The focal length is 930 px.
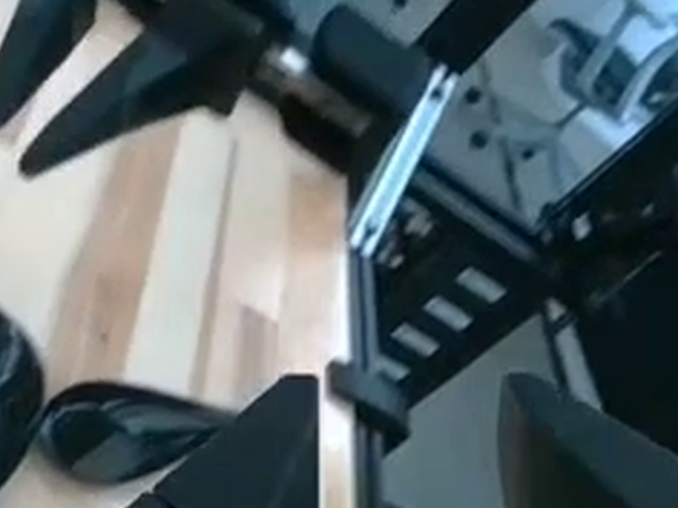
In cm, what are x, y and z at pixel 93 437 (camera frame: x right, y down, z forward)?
(-10.2, 7.6, 38.4)

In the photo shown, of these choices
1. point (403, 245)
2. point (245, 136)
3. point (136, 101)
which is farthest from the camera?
point (403, 245)

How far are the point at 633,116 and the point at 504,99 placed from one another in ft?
1.648

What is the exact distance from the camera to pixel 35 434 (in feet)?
1.242

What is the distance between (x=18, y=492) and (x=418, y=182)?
47.2 centimetres

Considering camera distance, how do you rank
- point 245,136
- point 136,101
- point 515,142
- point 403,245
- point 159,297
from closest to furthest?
point 136,101, point 159,297, point 245,136, point 403,245, point 515,142

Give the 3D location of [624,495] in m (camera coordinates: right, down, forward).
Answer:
(0.023, 0.019, 0.074)

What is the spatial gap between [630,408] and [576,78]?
1390mm

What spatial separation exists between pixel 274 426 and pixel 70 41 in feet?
0.783

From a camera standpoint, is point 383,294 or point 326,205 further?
point 383,294

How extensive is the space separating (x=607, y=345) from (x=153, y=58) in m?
2.724

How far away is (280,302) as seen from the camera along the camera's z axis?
0.556 m

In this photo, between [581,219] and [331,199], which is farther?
[581,219]

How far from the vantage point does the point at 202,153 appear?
2.004 ft

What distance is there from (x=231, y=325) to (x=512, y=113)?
10.665 feet

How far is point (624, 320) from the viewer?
111.37 inches

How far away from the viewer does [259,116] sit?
0.700m

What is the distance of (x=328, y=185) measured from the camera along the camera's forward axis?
0.699 metres

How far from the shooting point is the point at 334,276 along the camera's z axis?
2.032 feet

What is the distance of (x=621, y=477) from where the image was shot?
0.254 feet

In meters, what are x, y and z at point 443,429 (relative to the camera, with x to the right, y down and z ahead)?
(0.249, 0.418, 2.221)

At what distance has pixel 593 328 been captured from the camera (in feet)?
9.635
